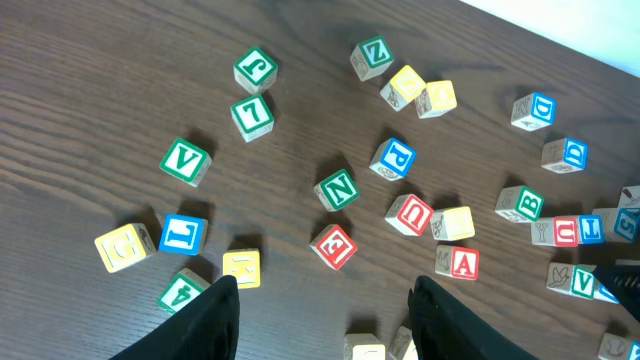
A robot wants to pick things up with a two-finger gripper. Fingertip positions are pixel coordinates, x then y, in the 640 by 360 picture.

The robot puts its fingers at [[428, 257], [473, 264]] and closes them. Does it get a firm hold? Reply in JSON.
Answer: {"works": true}

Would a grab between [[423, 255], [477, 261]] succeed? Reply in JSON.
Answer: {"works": true}

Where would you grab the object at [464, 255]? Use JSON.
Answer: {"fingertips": [[422, 278], [480, 249]]}

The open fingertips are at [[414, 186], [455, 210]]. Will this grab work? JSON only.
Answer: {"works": false, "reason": "misses"}

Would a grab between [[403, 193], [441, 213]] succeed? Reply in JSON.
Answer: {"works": false, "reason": "finger_hits_object"}

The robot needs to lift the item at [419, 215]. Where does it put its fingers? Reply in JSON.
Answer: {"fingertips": [[384, 238], [422, 192]]}

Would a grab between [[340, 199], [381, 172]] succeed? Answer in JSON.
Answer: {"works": false, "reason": "finger_hits_object"}

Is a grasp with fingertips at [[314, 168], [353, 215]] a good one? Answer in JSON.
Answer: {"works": true}

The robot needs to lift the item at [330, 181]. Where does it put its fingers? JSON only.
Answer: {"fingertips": [[311, 206], [355, 178]]}

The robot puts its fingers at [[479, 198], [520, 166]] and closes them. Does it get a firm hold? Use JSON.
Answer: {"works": false, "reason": "slips"}

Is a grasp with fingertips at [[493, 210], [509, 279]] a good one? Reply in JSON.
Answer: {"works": false, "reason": "finger_hits_object"}

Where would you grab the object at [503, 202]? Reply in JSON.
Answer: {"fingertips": [[501, 228], [523, 183]]}

